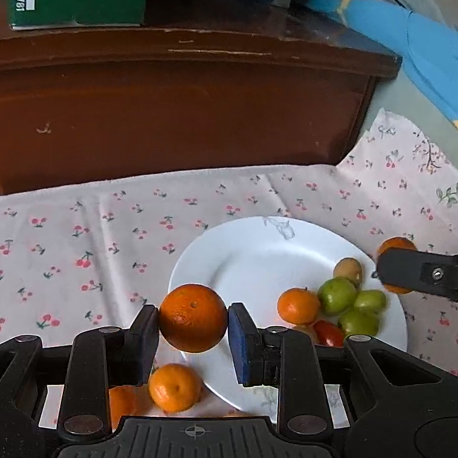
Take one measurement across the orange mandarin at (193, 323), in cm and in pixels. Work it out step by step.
Real size ≈ 2.8 cm
Edges: (193, 283), (193, 352)
Size in pixels = 352 - 283 = 69 px
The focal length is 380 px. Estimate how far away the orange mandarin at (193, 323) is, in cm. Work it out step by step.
Distance = focal length · real size / size in pixels = 380 · 2.8 / 69 = 15.4 cm
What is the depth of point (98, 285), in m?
0.30
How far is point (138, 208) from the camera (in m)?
0.37
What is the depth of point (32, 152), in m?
0.34
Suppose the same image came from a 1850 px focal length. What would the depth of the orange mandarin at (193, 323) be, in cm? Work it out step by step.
Distance = focal length · real size / size in pixels = 1850 · 2.8 / 69 = 75.1 cm
